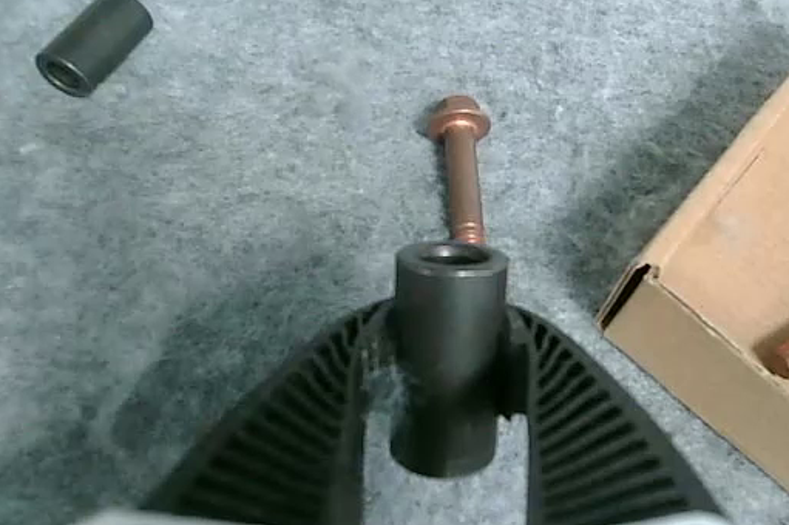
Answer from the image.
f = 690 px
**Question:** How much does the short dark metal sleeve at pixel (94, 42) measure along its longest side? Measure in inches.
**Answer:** Approximately 1.4 in.

